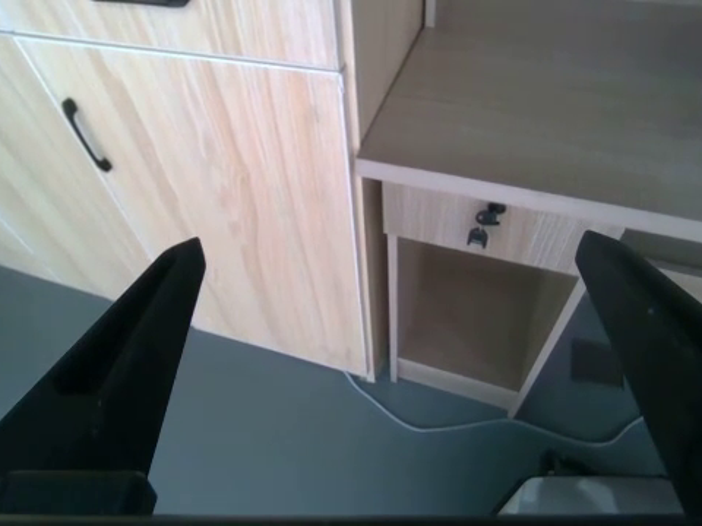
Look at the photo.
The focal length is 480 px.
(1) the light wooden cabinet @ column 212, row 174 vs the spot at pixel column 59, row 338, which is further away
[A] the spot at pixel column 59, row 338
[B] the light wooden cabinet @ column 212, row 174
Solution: A
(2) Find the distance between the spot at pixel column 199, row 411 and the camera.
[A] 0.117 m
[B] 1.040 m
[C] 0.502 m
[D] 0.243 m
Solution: B
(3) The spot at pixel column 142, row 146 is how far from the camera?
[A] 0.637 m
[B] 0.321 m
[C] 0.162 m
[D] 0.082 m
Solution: A
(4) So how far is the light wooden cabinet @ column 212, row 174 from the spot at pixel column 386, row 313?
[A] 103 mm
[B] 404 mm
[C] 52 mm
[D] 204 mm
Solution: B
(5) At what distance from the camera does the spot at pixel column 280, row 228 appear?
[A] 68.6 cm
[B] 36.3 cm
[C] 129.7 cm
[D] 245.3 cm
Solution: A
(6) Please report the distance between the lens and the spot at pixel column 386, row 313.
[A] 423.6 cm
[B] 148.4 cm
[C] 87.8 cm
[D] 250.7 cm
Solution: C
